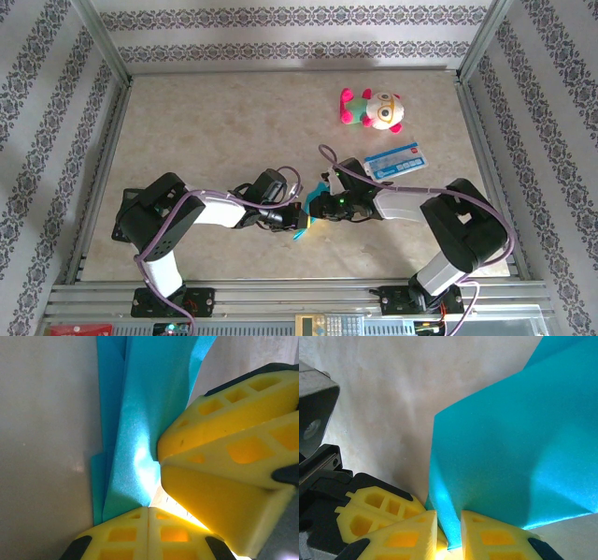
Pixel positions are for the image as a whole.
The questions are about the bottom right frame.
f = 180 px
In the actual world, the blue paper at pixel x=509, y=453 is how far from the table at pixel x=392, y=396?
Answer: 9.4 centimeters
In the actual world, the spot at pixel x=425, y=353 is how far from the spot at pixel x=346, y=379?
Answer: 11.6 centimeters
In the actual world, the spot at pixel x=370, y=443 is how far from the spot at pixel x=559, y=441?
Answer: 14.9 centimeters
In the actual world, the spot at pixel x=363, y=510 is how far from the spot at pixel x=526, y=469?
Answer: 8.3 centimeters
